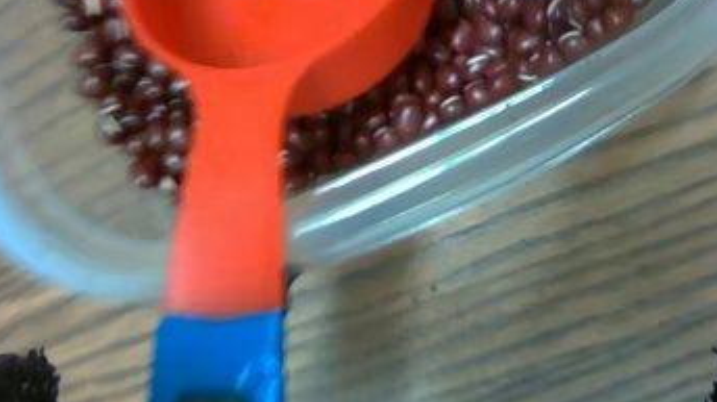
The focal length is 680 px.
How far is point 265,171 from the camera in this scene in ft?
0.36

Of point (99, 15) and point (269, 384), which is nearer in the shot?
point (269, 384)

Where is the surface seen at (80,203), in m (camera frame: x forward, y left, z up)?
(0.204, 0.082, 0.000)

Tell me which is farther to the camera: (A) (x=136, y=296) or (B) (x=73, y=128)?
(B) (x=73, y=128)

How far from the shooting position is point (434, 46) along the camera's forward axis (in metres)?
0.15

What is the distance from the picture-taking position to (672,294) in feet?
0.55

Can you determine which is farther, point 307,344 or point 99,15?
point 307,344

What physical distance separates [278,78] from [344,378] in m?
0.10

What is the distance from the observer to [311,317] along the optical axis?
0.19 meters

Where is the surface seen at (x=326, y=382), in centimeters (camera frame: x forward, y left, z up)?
(19.1, 0.9, -4.9)

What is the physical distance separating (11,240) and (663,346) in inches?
5.88

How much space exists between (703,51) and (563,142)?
2.5cm

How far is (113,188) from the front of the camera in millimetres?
201

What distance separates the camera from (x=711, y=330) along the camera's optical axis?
167 millimetres

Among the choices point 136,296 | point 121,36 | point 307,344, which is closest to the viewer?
point 136,296

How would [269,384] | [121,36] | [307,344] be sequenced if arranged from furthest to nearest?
[307,344] → [121,36] → [269,384]

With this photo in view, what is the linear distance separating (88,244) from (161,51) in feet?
0.12

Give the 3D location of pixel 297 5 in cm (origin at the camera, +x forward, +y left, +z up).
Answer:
(15.5, 1.4, 4.6)

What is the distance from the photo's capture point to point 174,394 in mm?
103

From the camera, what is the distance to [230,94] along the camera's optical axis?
0.12 m

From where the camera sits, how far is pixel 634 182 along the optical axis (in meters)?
0.17

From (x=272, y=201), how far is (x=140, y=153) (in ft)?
0.20

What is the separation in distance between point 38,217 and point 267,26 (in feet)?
0.21
